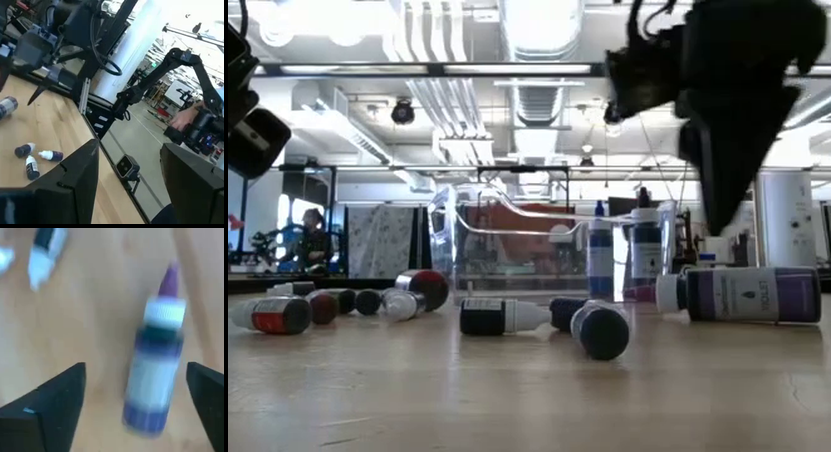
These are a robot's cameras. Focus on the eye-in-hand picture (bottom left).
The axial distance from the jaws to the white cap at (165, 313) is 0.03 m.
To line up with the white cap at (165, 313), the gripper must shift right.
